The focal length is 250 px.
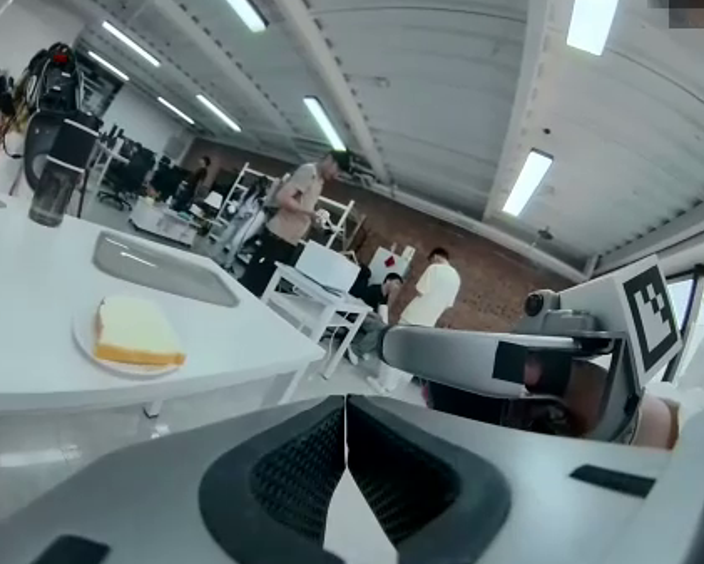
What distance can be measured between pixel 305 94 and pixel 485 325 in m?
4.446

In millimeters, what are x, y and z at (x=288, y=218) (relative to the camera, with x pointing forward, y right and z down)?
(2135, -558, -557)

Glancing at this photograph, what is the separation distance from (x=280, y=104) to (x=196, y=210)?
241.4 centimetres

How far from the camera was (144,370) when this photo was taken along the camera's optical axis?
0.250 m

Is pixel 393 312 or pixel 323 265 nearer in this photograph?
pixel 323 265

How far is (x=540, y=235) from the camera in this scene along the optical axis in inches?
104.94

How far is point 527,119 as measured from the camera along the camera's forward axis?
173.9 centimetres

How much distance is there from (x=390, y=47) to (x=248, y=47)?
2.122 meters

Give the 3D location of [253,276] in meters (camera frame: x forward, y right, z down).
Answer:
(2.216, -0.899, -0.040)

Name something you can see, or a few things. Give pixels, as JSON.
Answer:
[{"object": "plate", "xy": [89, 342]}]

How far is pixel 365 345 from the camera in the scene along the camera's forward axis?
3043 millimetres

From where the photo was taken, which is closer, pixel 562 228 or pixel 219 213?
pixel 562 228

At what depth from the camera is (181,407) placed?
1064 mm

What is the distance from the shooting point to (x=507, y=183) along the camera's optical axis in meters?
2.843

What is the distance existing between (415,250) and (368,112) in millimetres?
2249

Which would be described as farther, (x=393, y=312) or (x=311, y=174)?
(x=393, y=312)

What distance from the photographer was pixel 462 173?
3234 mm

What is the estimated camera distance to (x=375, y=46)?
1823mm
